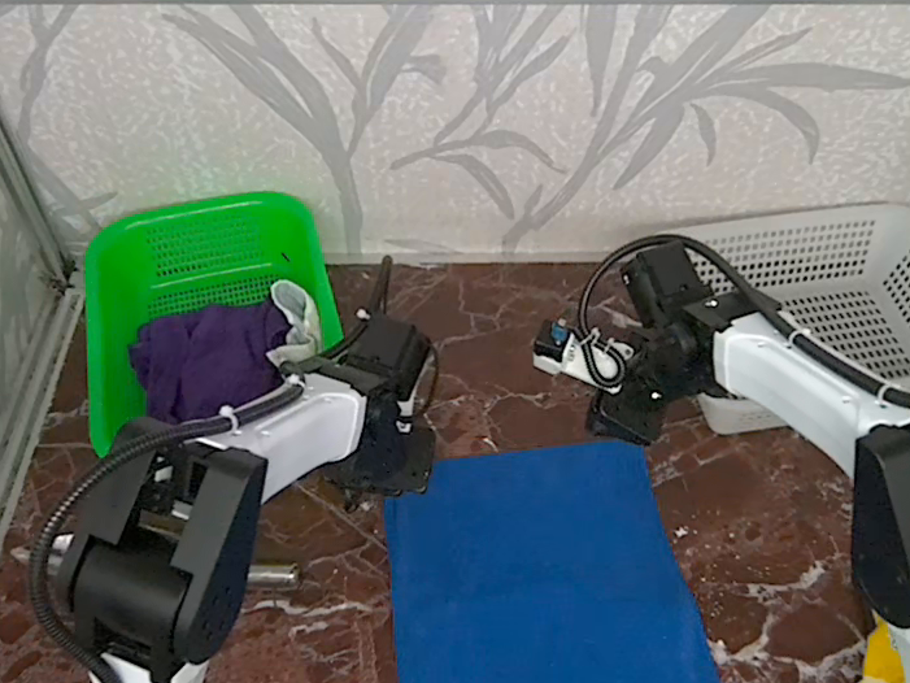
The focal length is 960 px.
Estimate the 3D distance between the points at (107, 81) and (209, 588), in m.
0.732
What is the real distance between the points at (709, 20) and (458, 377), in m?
0.484
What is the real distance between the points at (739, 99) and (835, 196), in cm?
21.8
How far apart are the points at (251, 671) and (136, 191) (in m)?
0.622
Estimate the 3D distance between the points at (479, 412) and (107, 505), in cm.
57.2
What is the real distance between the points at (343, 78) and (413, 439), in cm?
42.9
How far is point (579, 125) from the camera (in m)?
1.131
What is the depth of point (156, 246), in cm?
117.8
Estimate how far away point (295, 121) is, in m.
1.122
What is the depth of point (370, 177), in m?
1.189
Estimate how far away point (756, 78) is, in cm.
108.9
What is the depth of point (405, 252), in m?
1.284
